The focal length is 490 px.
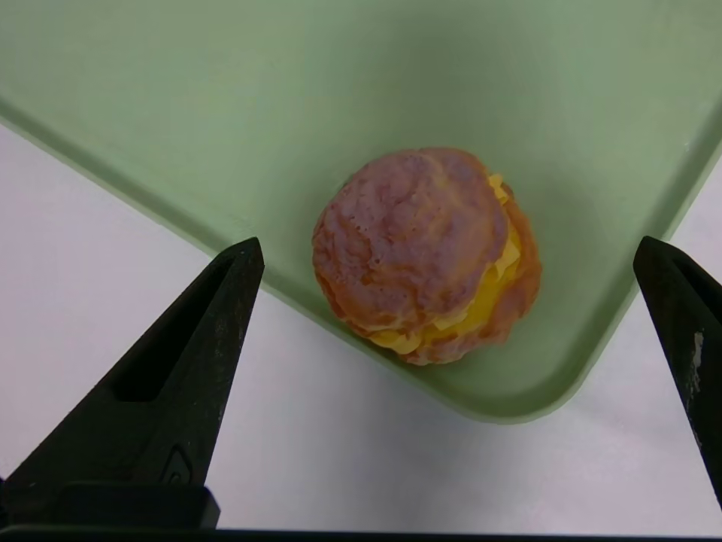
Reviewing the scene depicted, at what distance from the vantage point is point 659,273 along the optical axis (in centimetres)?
10.1

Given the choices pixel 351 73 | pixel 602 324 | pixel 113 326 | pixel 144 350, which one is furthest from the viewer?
pixel 113 326

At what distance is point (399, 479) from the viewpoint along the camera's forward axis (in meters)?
0.197

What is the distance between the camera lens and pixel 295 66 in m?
0.210

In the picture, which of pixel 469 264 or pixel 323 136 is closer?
pixel 469 264

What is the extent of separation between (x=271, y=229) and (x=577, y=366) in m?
0.135

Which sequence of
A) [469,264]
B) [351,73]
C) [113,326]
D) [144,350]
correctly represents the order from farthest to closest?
1. [113,326]
2. [351,73]
3. [469,264]
4. [144,350]

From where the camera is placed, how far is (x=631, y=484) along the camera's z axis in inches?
6.98

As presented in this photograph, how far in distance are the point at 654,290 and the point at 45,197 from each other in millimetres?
251

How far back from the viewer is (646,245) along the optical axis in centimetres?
10.8

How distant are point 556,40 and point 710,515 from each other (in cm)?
19.2

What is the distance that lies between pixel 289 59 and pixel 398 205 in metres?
0.109

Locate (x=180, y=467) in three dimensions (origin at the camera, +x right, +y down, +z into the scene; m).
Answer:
(-0.028, 0.030, 0.077)

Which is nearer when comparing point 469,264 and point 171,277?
point 469,264

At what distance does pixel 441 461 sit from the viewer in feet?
0.635

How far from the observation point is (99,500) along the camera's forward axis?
2.31 inches

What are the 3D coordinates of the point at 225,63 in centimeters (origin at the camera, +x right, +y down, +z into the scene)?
(-5.8, -9.0, 21.7)

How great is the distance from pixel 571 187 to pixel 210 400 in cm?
15.4

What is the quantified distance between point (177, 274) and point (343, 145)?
3.60 inches

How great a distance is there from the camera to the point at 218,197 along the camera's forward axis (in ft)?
0.707

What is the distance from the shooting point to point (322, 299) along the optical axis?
0.664ft

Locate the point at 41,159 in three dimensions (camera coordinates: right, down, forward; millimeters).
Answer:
(-146, -51, 238)

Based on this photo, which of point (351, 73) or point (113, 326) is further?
point (113, 326)
